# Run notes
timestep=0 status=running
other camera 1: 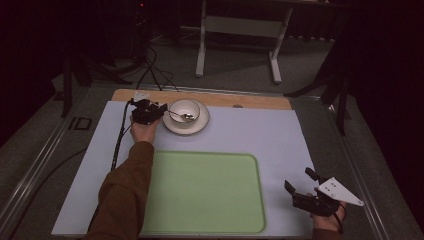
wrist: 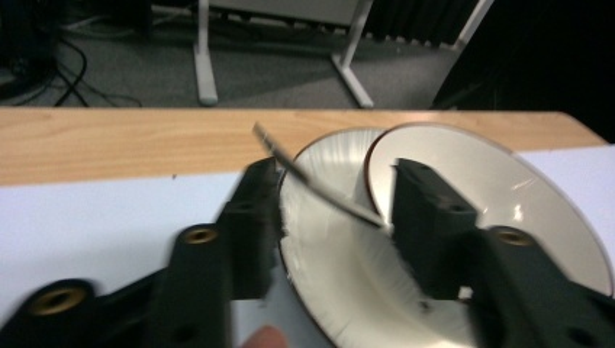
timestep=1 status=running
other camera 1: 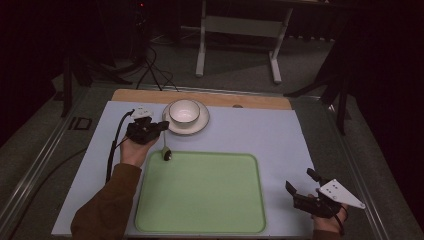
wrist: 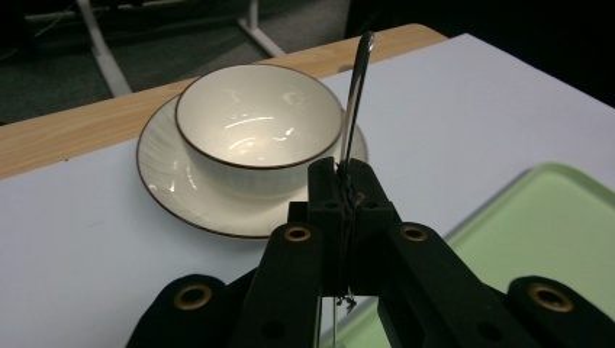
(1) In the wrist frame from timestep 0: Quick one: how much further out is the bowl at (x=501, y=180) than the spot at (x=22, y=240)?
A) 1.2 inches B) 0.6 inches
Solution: A)
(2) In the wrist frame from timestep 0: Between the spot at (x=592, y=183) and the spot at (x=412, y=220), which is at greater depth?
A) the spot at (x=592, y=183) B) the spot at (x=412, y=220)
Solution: A)
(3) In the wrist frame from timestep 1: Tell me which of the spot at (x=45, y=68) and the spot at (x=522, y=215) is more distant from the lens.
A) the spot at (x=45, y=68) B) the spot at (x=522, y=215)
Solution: A)
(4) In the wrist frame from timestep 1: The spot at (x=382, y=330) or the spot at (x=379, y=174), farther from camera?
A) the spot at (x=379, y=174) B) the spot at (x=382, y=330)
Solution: A)
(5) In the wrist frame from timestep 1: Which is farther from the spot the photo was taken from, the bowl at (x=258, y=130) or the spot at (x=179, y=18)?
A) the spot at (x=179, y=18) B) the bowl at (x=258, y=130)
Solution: A)
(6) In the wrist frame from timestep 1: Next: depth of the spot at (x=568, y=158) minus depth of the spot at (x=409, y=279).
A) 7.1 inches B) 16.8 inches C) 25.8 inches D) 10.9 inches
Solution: D)
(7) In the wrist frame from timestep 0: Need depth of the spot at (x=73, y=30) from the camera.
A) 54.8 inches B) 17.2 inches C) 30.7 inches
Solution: A)
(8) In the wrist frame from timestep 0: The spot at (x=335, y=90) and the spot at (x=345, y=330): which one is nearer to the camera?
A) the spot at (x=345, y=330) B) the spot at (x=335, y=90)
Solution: A)
